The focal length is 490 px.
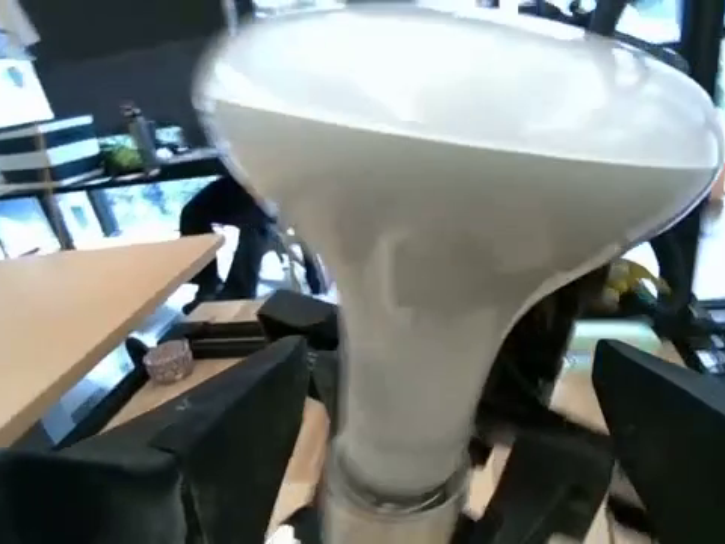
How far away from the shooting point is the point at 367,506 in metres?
0.122

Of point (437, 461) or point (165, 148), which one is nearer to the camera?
point (437, 461)

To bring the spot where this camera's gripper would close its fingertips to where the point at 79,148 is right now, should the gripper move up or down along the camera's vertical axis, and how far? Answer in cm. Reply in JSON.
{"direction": "up", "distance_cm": 57.9}

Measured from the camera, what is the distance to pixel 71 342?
75.2cm

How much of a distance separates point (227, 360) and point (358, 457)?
683mm

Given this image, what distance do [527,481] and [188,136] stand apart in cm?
264.2

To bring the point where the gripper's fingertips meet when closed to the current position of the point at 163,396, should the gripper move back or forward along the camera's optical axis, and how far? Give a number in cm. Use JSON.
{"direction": "forward", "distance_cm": 59.4}

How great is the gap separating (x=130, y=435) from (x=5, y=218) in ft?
10.636

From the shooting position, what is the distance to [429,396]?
0.102 meters

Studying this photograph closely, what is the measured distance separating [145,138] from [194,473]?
2396 millimetres

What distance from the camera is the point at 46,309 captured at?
0.891m

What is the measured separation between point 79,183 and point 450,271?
101.82 inches

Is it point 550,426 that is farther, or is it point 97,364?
point 97,364

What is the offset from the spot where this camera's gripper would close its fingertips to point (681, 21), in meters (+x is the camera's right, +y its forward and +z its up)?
(0.292, 0.342, 0.264)

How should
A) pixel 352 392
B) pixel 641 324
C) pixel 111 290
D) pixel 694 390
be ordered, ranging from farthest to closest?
pixel 111 290 > pixel 641 324 > pixel 352 392 > pixel 694 390

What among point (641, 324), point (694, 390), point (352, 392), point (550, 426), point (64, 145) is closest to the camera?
point (694, 390)

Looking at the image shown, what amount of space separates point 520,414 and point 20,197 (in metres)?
2.747

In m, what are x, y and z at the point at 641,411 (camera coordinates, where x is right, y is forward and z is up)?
(0.050, 0.084, -0.025)

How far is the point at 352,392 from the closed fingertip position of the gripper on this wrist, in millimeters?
22

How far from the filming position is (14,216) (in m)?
2.701

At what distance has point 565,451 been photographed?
0.153 m

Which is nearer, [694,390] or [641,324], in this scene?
[694,390]

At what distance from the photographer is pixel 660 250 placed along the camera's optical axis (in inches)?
21.38

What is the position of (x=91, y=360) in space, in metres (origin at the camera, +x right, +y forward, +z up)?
(-0.377, 0.710, -0.124)

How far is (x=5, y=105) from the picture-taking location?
3266 millimetres

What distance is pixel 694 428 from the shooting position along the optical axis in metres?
0.070

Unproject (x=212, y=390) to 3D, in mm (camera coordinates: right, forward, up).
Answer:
(-24, 80, -19)
